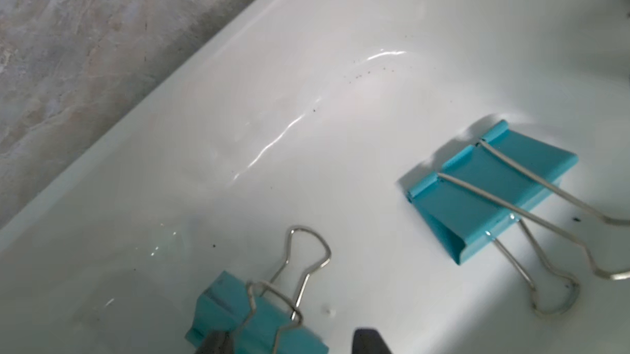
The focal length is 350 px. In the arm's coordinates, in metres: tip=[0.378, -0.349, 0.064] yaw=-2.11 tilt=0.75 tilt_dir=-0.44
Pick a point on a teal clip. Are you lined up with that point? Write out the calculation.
Teal clip: at (258, 344)
Spot straight below the gripper: (301, 317)
Error right in the image ≈ -0.016 m
Error up in the image ≈ -0.007 m
Image right, in the arm's axes = (cos(yaw), sin(yaw)) = (cos(-2.11), sin(-2.11)) = (-0.513, -0.858)
Image up, in the arm's axes = (-sin(yaw), cos(yaw)) = (0.858, -0.513)
Move = error right × image right + error up × image up = -0.016 × (-0.513, -0.858) + (-0.007) × (0.858, -0.513) = (0.002, 0.017) m
Goal = tip + move = (0.378, -0.349) + (0.002, 0.017) = (0.380, -0.332) m
Length of the move = √(0.002² + 0.017²) = 0.017 m
Lined up (within 0.02 m)? 0.017 < 0.02, so yes
